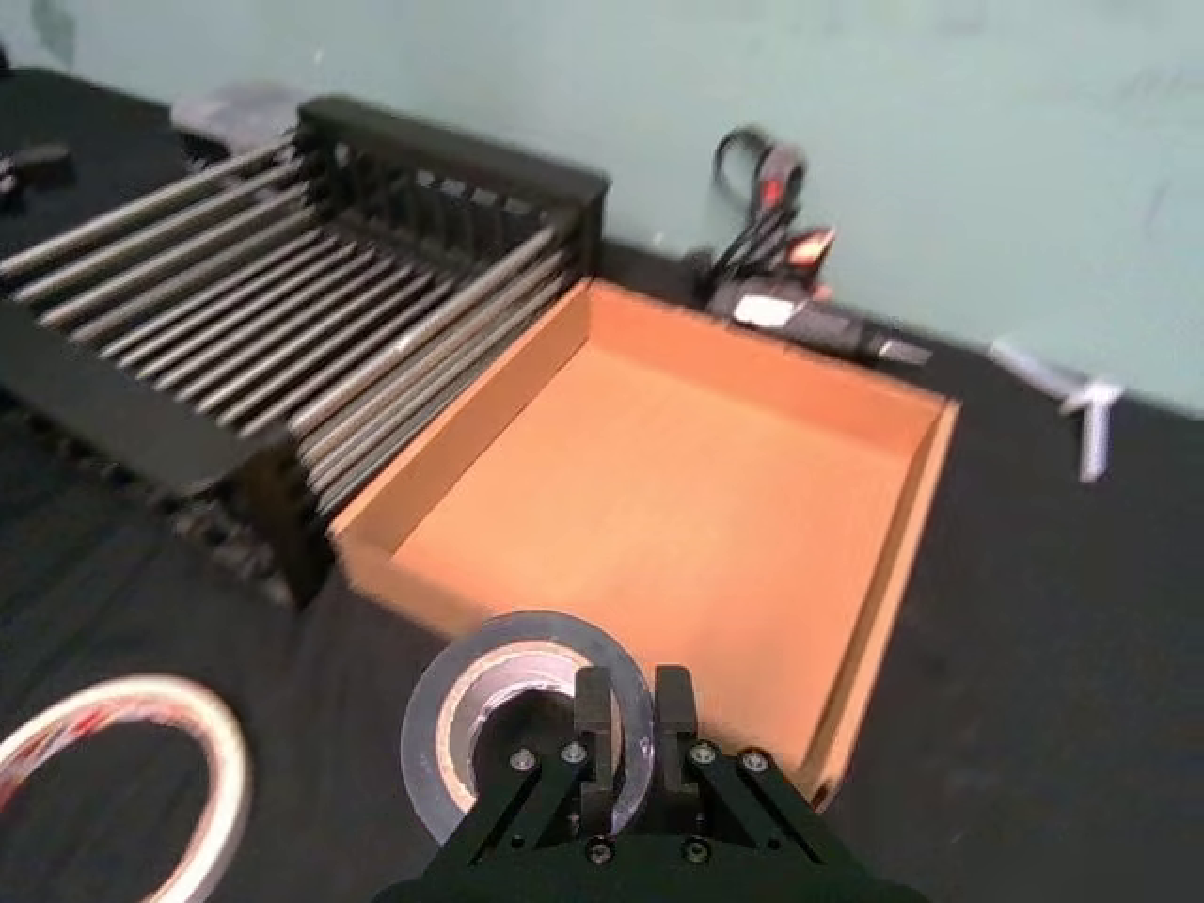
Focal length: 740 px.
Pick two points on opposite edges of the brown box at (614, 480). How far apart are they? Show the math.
Actual size ≈ 20.1 cm
Opposite edges: (451, 407), (897, 608)
Size in pixels = √((897 − 451)² + (608 − 407)²) = 489 px
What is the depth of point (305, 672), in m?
0.285
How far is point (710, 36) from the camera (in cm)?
40.2
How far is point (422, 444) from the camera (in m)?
0.316
